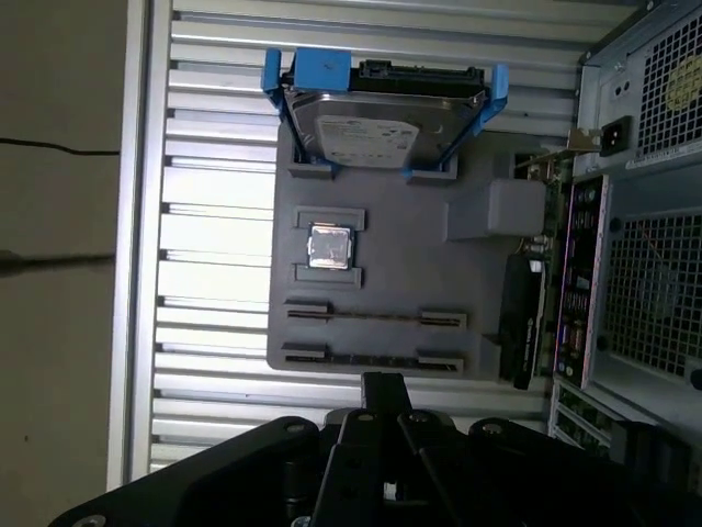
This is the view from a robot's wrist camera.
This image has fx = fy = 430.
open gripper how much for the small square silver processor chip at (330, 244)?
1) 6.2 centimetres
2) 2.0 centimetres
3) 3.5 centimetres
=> 3
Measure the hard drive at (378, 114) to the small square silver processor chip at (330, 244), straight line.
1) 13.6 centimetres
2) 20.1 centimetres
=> 1
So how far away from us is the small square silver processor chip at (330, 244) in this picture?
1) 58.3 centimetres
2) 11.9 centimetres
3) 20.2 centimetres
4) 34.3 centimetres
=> 4
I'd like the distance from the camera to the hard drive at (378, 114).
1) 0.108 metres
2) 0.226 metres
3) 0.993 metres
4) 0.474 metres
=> 2
